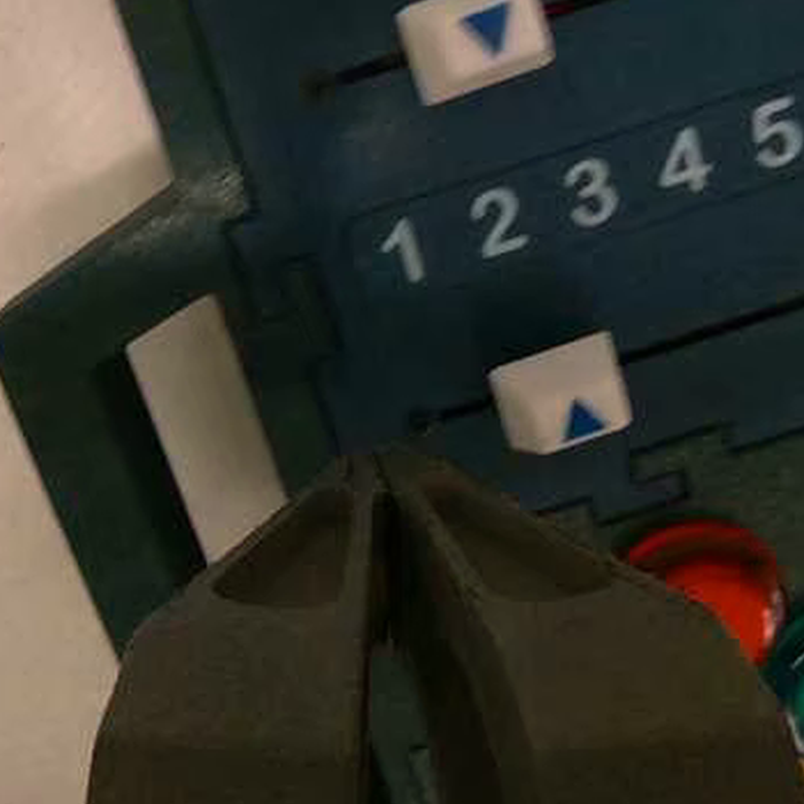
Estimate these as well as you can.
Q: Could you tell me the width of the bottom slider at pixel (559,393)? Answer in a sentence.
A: That'd be about 19 mm.
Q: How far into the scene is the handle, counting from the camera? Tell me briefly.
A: Around 155 mm.
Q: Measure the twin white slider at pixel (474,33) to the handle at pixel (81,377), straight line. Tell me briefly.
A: Close to 78 mm.
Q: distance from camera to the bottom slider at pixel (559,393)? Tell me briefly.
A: Approximately 146 mm.
